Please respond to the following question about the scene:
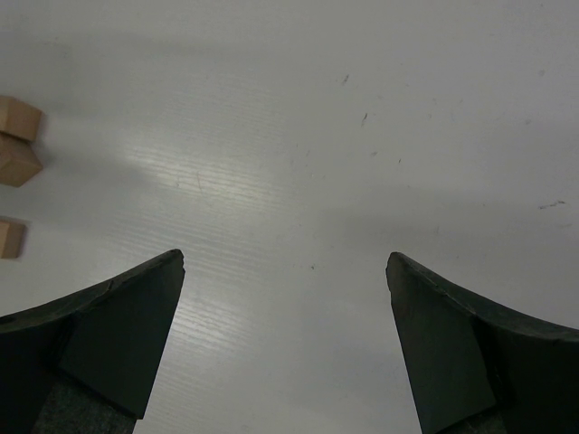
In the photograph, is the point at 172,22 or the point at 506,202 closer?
the point at 506,202

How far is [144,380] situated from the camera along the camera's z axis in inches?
4.48

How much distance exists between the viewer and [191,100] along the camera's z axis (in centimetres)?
29.5

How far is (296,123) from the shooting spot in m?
0.282

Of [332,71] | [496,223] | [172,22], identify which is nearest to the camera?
[496,223]

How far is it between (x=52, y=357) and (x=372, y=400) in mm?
234

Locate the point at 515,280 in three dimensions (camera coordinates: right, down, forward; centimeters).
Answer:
(15.5, 4.7, 25.1)

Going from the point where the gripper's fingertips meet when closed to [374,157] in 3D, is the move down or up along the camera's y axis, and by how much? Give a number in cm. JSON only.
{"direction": "up", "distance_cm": 6.2}

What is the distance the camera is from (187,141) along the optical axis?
0.292 m

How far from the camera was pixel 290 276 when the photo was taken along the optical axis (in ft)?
0.886

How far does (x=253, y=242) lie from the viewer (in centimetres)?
27.6

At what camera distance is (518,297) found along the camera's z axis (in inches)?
9.81

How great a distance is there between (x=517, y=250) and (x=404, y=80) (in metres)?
0.152

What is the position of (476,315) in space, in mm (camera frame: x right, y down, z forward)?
(41, 23, 82)

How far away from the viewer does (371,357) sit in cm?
25.7

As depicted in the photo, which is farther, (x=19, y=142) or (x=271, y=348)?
(x=19, y=142)

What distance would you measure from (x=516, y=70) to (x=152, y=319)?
0.297m

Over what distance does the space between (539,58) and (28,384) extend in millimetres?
340

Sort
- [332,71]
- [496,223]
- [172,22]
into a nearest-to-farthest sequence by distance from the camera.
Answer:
[496,223], [332,71], [172,22]

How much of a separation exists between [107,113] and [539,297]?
36.9cm

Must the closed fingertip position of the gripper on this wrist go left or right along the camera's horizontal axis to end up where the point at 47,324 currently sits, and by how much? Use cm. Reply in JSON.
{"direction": "left", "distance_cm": 4.7}

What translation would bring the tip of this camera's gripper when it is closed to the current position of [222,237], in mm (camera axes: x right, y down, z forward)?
(-53, -1, 131)

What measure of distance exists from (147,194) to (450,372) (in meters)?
0.266

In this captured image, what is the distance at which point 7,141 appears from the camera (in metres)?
0.285

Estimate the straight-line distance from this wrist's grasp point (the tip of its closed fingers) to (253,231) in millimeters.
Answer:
131

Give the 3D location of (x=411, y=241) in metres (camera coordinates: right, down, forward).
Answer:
(0.084, 0.020, 0.262)
